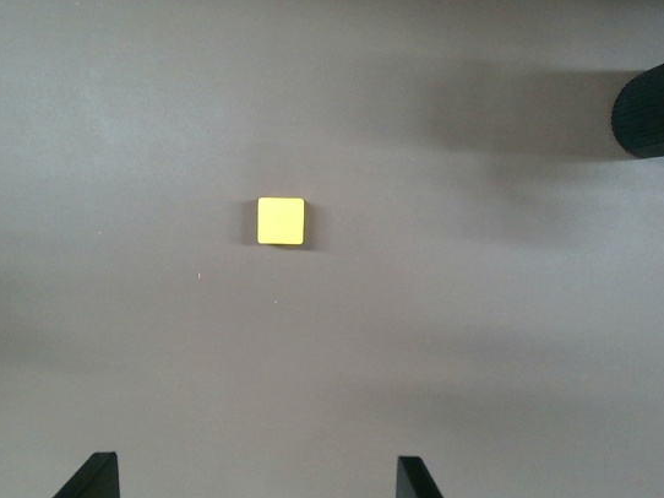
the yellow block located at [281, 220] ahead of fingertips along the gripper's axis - 36.3 centimeters.
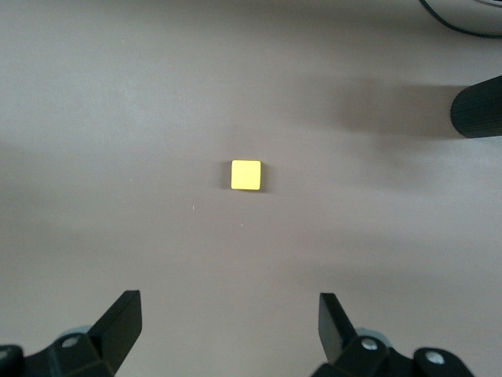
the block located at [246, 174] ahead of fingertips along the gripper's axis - 36.6 centimeters.
